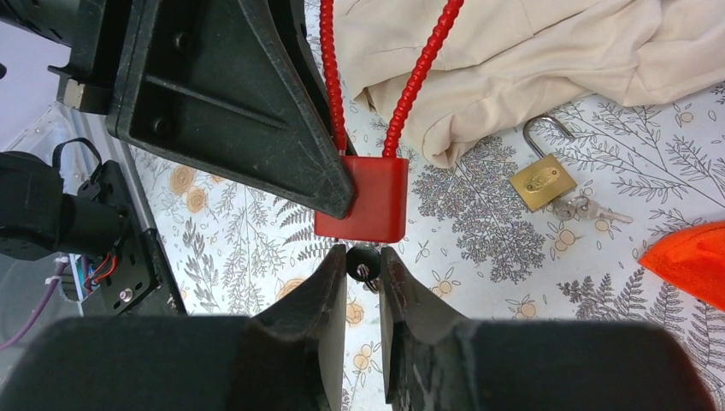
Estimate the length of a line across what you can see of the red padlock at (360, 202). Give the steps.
Physical span ≈ 3.0 cm
Edge pixels: (359, 240), (363, 157)
Span in pixels = sqrt((363 - 359)^2 + (240 - 157)^2) = 83 px
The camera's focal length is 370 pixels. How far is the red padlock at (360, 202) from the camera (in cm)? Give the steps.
Distance = focal length * physical span / span in pixels = 370 * 3.0 / 83 = 13.4 cm
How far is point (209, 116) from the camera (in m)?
0.134
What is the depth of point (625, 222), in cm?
25.6
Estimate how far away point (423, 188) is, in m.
0.317
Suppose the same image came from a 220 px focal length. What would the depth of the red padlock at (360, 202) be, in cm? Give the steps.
Distance = focal length * physical span / span in pixels = 220 * 3.0 / 83 = 8.0 cm
